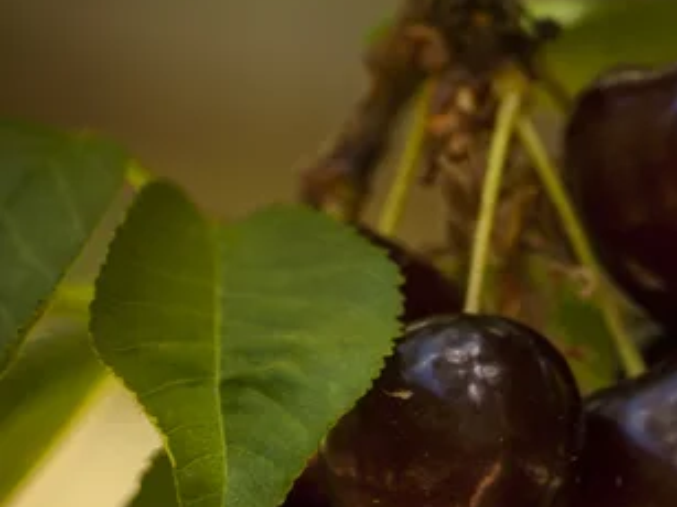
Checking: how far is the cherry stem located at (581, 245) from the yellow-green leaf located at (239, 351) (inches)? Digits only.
1.7
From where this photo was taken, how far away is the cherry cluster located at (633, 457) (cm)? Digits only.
16.8
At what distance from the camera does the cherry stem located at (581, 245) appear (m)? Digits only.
0.188
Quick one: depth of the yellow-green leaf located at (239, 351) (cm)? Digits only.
15.4
